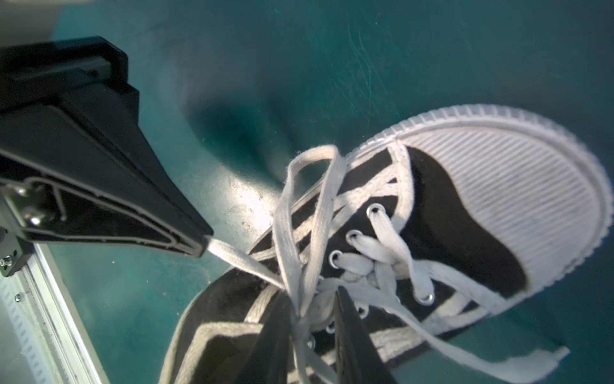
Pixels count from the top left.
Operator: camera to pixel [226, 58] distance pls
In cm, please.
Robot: About 16.7 cm
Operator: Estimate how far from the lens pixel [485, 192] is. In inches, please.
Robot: About 3.5 in
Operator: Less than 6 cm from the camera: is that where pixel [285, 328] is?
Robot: No
